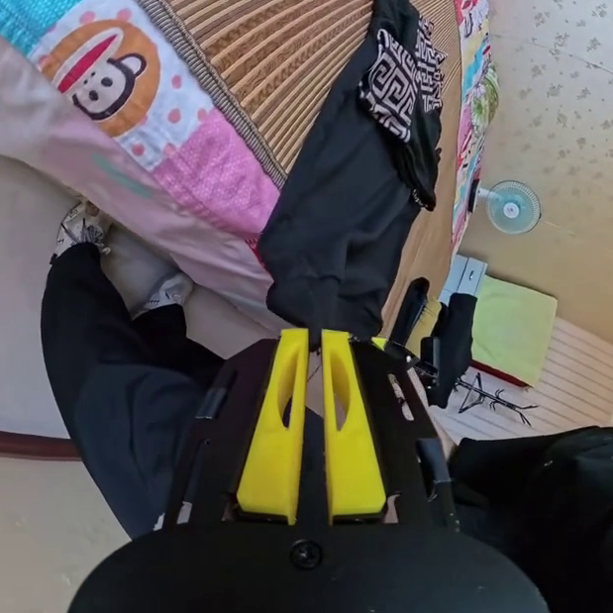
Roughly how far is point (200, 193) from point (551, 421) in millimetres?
3479

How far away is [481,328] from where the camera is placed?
245.7 cm

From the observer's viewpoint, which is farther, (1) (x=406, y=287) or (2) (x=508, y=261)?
(2) (x=508, y=261)

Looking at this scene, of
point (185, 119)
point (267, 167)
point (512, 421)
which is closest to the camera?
point (185, 119)

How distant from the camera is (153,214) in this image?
0.28 metres

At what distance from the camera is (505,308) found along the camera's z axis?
7.951ft

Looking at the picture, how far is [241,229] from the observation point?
0.893 feet

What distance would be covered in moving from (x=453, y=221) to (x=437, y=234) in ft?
1.23

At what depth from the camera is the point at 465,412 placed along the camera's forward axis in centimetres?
242.1

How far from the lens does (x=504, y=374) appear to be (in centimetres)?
228.7

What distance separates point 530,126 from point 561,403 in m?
2.71

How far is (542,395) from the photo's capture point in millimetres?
2202

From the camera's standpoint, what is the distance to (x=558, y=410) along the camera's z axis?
81.89 inches

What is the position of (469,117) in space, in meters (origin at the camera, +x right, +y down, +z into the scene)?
(0.744, -0.916, 1.021)

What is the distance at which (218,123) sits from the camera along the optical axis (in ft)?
0.62

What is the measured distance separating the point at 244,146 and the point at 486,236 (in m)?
2.71

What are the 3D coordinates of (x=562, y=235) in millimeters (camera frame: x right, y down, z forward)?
(2032, -645, 1634)

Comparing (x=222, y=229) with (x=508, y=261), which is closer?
(x=222, y=229)

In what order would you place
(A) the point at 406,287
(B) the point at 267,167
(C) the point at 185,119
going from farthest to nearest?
(A) the point at 406,287, (B) the point at 267,167, (C) the point at 185,119

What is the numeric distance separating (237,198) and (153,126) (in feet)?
0.32

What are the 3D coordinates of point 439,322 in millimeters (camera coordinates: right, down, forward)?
(441, 45, 865)

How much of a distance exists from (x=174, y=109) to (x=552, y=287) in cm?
326.9
